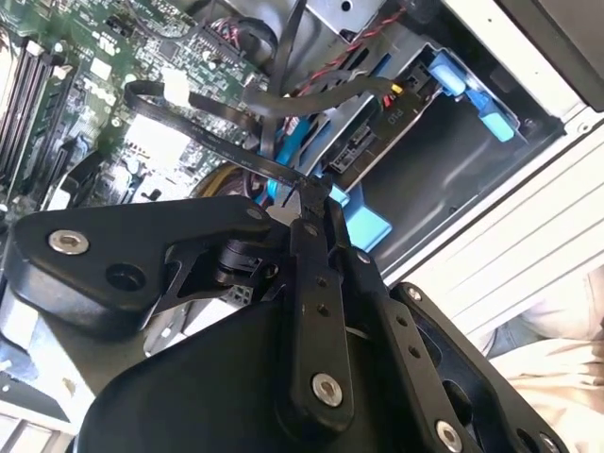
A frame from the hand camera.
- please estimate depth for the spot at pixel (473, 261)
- 40.9 centimeters
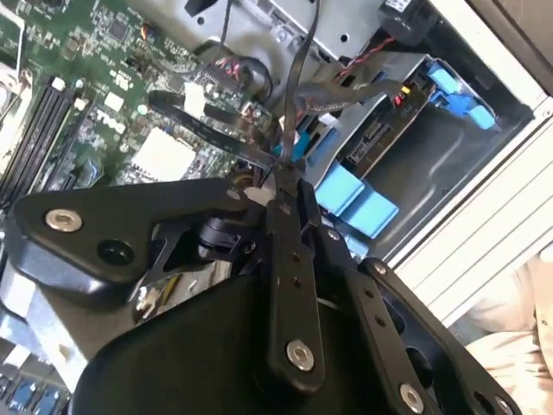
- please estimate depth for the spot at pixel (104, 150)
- 31.5 centimeters
